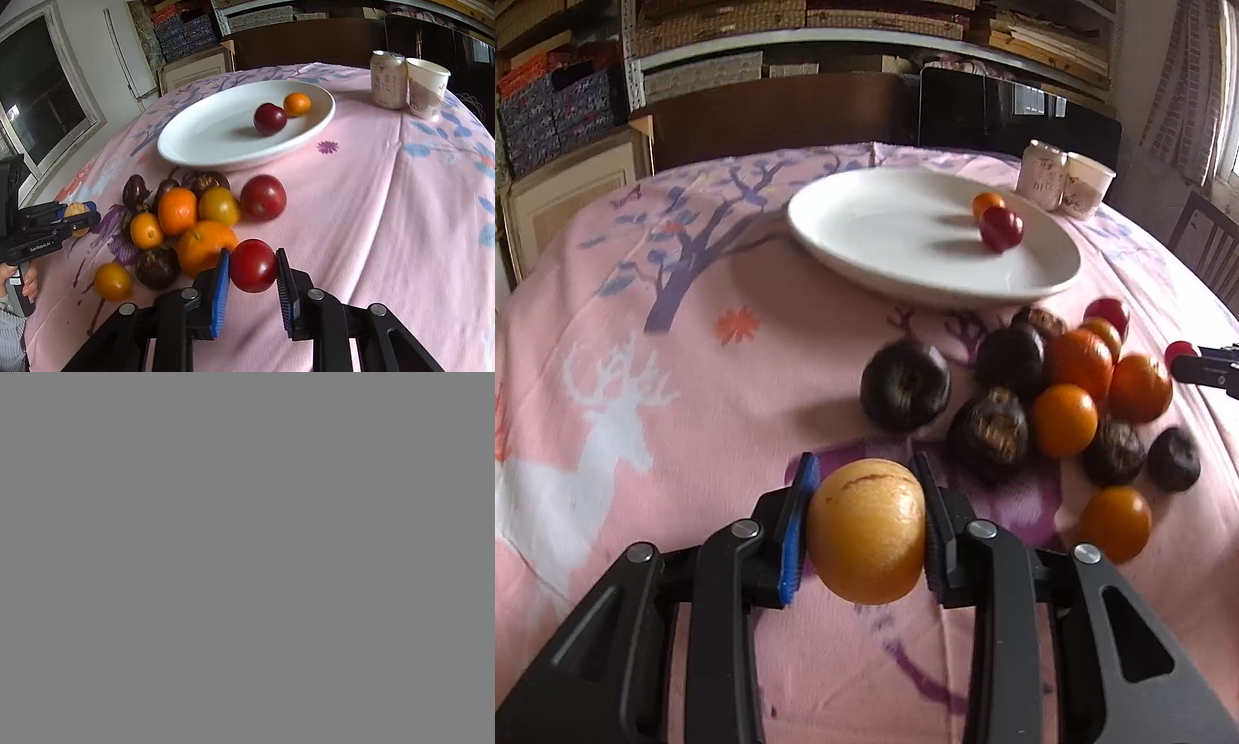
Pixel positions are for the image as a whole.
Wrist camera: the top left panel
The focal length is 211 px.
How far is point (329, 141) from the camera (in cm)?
23.6
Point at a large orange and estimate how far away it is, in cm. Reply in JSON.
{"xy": [206, 247], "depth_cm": 13.4}
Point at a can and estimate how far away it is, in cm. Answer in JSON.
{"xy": [388, 79], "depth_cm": 22.7}
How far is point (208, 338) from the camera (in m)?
0.062
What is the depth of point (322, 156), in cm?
22.1
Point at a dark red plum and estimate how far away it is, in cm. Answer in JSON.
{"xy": [252, 265], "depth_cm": 10.5}
